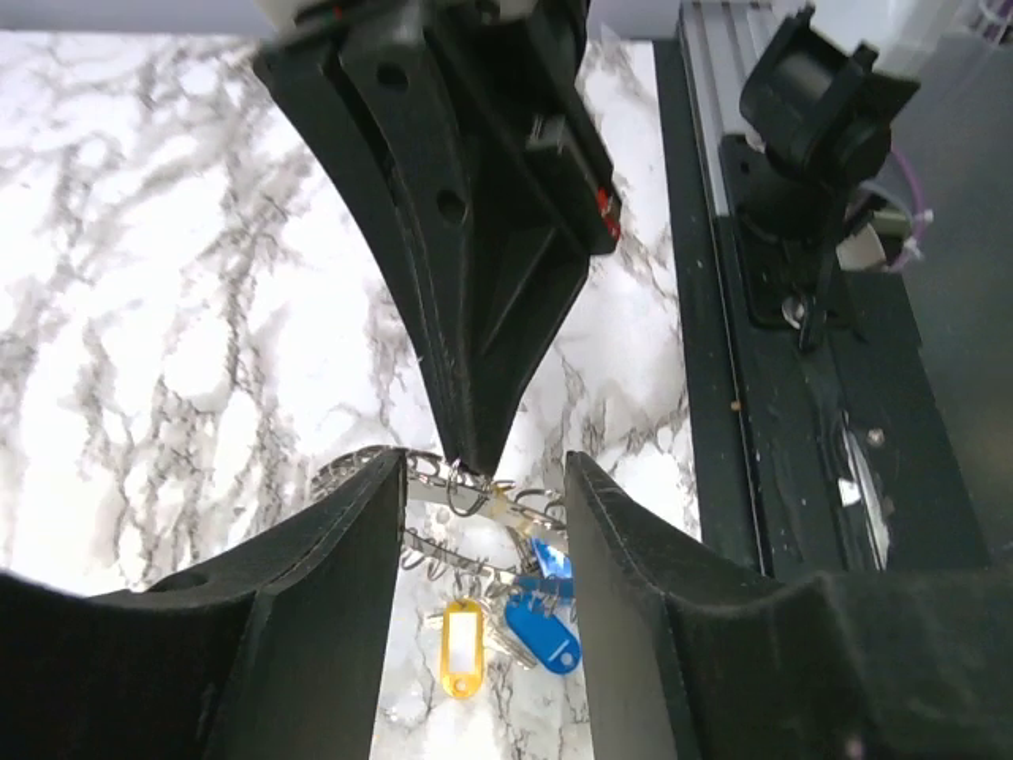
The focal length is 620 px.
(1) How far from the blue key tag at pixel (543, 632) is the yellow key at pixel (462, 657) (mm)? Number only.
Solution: 45
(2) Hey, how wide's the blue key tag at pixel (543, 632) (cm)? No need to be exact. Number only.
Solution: 2
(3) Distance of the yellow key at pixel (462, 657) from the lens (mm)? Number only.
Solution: 327
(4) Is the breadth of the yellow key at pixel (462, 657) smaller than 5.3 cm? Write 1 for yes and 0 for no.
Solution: 1
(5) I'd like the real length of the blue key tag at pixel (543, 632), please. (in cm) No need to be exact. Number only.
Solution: 5
